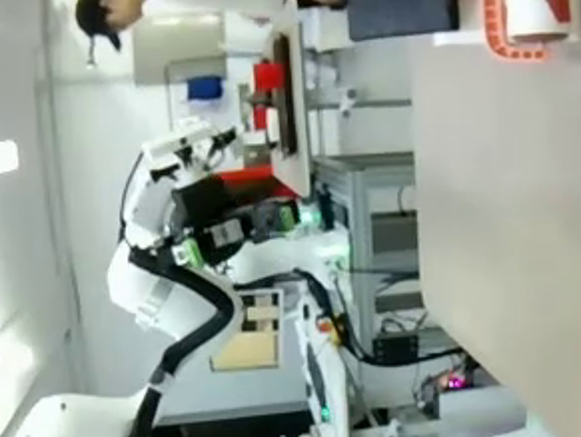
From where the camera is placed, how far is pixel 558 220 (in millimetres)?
566

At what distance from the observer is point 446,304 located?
0.89m

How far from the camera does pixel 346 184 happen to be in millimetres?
2337

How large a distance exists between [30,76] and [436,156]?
4.53 m

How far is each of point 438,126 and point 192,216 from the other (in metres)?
0.31

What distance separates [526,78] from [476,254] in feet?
0.75

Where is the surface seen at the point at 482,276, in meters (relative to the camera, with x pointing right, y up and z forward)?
(0.202, -0.059, 0.751)

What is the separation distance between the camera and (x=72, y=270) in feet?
17.88

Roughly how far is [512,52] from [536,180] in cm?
13.9

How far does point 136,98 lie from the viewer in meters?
5.35

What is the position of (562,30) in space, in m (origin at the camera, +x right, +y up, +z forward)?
(0.184, 0.134, 0.472)

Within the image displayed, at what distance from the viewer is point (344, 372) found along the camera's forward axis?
7.788 feet

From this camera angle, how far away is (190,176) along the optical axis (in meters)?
0.80

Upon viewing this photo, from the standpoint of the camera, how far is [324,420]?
2.69 m

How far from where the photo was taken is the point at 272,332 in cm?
332.6

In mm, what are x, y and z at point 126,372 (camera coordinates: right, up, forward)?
(-1329, -1211, 5691)
